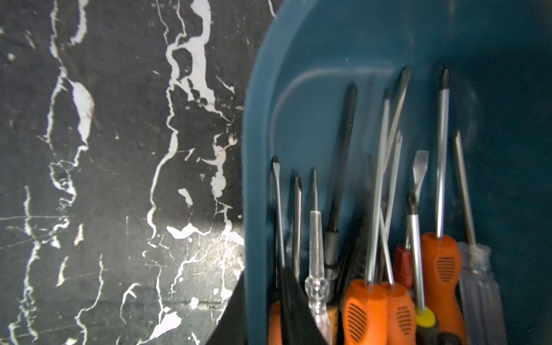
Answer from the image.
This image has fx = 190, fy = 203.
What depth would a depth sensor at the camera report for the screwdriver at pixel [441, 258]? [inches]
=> 4.3 inches
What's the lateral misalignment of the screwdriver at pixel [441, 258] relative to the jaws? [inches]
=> 3.8 inches to the right
